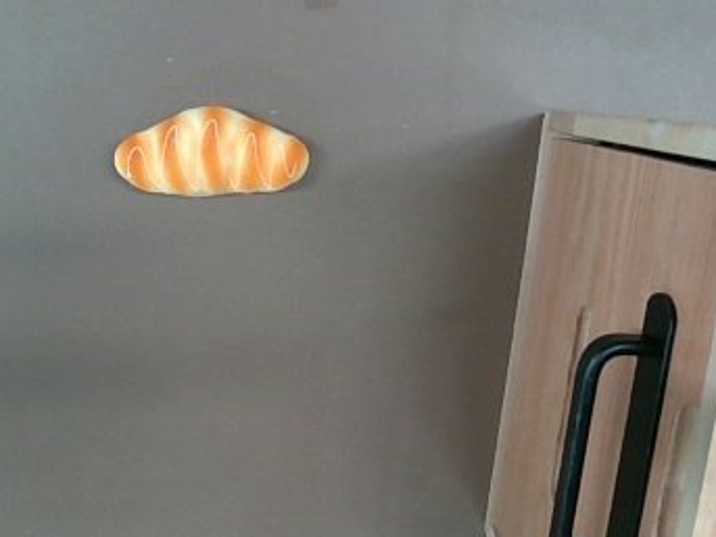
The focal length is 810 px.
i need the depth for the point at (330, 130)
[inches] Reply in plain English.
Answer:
Roughly 23.5 in from the viewpoint.
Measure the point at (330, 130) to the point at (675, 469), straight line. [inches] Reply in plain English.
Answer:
That's roughly 13.9 in.
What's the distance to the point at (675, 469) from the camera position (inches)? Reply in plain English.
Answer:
About 13.3 in.
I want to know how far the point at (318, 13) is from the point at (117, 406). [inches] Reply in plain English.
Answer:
Around 13.3 in, point to point.
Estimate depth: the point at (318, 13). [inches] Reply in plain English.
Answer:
About 22.9 in.
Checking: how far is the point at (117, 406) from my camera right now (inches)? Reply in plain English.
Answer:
Maybe 25.1 in.
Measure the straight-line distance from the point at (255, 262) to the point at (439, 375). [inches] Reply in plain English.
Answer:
Close to 6.6 in.
